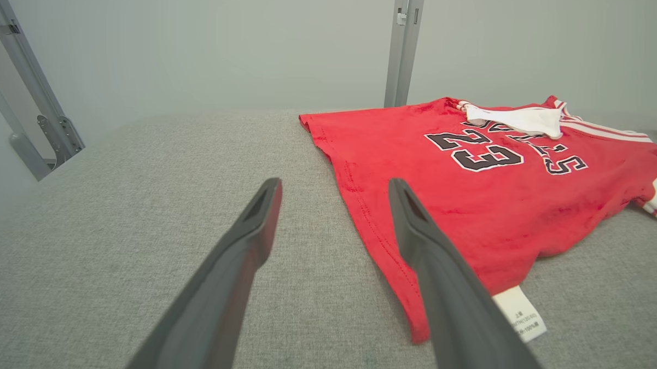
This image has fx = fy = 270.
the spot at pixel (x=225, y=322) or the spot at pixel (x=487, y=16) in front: spot at pixel (x=225, y=322)
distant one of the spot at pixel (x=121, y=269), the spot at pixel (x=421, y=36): spot at pixel (x=421, y=36)
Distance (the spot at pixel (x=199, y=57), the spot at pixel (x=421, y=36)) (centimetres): 58.9
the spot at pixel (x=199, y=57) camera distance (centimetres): 69.0
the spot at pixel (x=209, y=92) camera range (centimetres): 74.6
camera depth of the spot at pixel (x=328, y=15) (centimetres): 63.5
